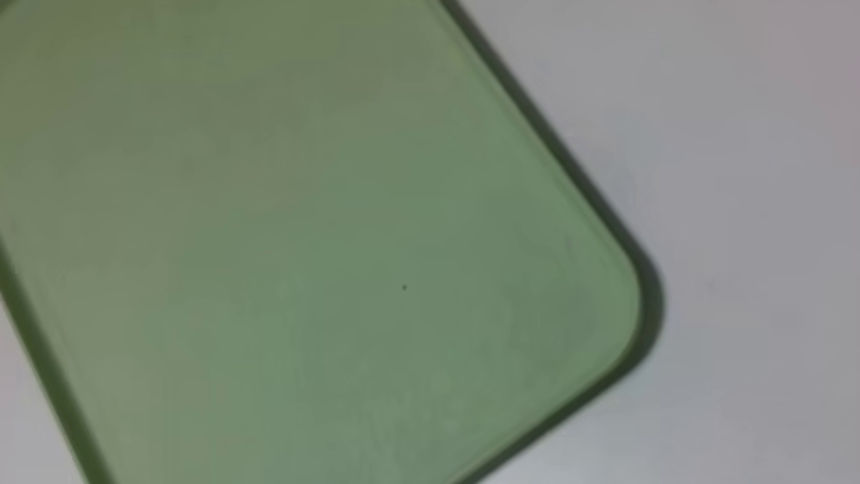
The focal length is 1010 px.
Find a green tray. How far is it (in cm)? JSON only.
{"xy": [304, 271], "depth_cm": 46.4}
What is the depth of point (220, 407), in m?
0.472
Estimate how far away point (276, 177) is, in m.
0.477
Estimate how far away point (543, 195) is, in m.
0.424
